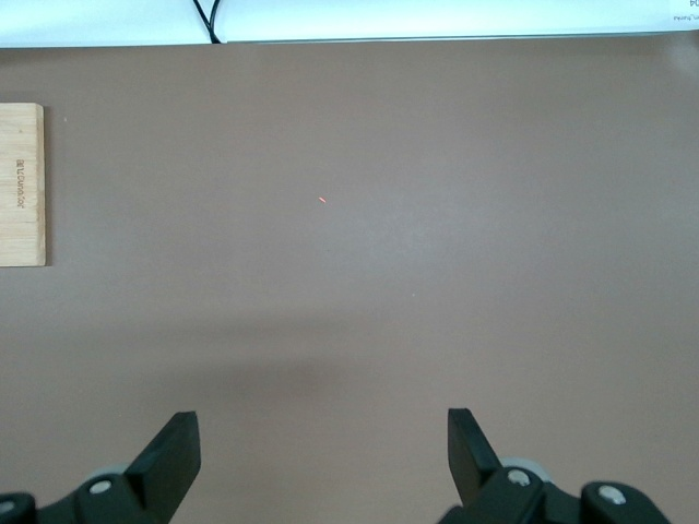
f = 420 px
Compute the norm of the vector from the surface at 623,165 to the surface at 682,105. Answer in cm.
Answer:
About 12.7 cm
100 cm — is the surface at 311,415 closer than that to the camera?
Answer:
Yes
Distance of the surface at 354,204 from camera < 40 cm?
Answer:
No
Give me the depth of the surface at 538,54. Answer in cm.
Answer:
About 63.1 cm
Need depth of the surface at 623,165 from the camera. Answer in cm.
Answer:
About 63.2 cm
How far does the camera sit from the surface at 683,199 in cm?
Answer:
About 63.2 cm
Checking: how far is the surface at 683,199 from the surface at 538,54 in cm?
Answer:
About 30.9 cm
